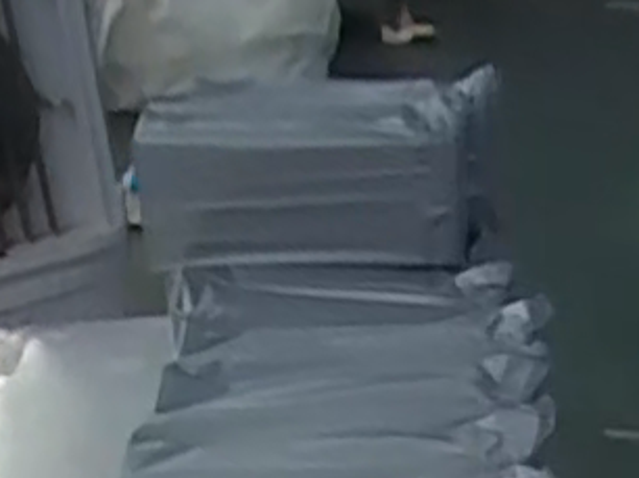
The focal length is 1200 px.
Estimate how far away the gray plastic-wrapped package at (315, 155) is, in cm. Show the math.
Endpoints: (136, 169), (487, 165)
Actual size ≈ 35.5 cm
Size in pixels = √((487 - 136)² + (169 - 165)²) = 351 px
Depth = focal length · actual size / size in pixels = 1200 · 35.5 / 351 = 121.4 cm
